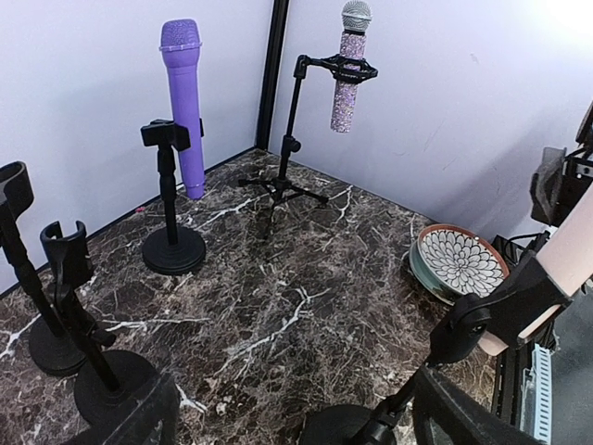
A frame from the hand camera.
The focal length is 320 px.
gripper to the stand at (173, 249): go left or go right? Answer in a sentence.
The lateral correction needed for the stand at (173, 249) is to the left.
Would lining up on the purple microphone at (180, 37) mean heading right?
no
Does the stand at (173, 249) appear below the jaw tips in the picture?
No.
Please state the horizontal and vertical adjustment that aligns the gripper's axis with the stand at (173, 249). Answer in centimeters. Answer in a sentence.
In the gripper's own frame, pointing the fingers straight at the stand at (173, 249) calls for a shift of 19.1 centimeters left and 15.1 centimeters down.
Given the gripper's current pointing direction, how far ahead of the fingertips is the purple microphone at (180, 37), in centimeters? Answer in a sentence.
The purple microphone at (180, 37) lies ahead of the gripper tips, along the gripper axis, by 28.0 centimeters.
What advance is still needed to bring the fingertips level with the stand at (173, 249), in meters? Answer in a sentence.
Along where the gripper points, the separation between its tips and the stand at (173, 249) is 0.369 meters.
